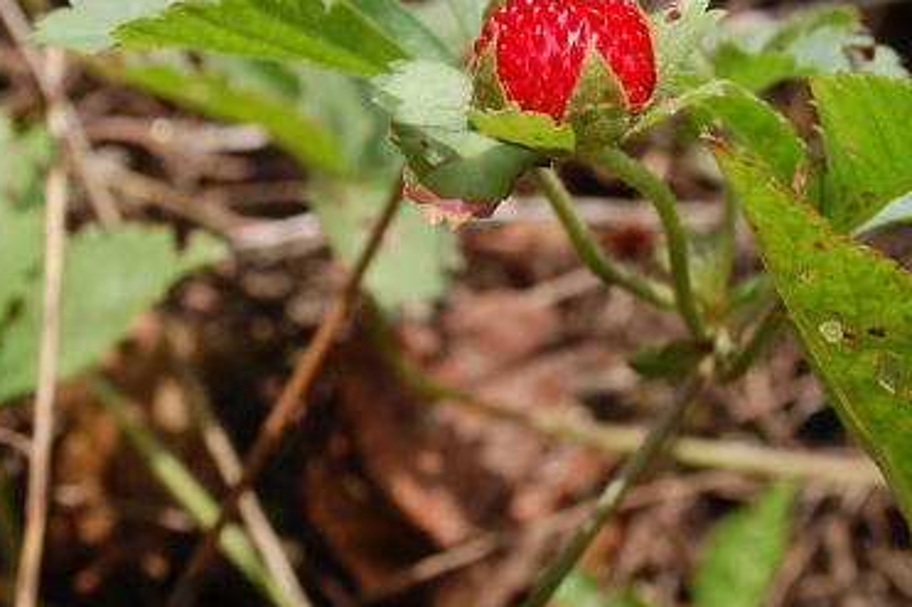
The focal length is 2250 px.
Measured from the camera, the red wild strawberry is 0.134 m away.
